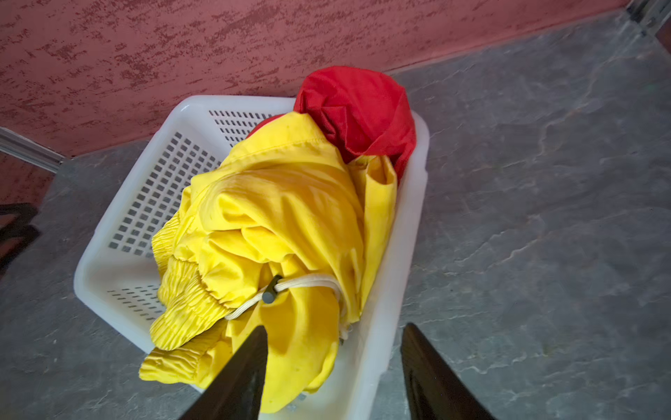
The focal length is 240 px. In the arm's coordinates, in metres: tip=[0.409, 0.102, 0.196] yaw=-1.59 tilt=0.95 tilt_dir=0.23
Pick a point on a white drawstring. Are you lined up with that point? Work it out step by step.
White drawstring: at (311, 280)
Where the gripper would land if lowered vertically: (366, 333)
Offset right in the image: about -0.032 m
Offset up in the image: about 0.031 m
Image right, in the arm's axes = (cos(yaw), sin(yaw)) = (cos(-1.59), sin(-1.59)) = (-0.019, -1.000)
Image up, in the arm's axes = (-sin(yaw), cos(yaw)) = (1.000, -0.019)
Move = offset right * image right + offset up * image up = -0.032 * (-0.019, -1.000) + 0.031 * (1.000, -0.019) = (0.032, 0.031) m
New position = tip + move = (0.409, 0.102) + (0.032, 0.031) = (0.441, 0.133) m
Distance to move = sqrt(0.032^2 + 0.031^2) = 0.045 m
Lined up (within 0.02 m)? 0.045 >= 0.02, so no
